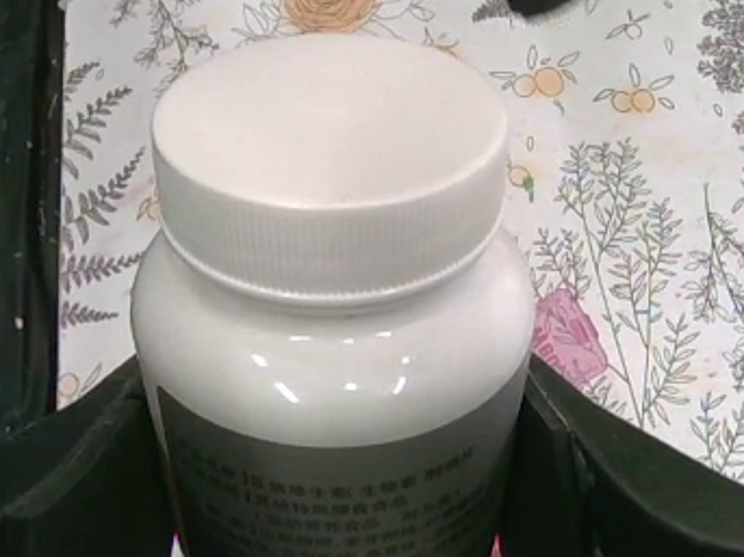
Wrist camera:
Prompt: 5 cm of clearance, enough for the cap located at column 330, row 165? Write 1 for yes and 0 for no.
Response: 1

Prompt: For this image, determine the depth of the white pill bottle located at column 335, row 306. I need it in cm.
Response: 9 cm or so.

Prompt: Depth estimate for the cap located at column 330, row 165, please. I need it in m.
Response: 0.08 m, roughly.

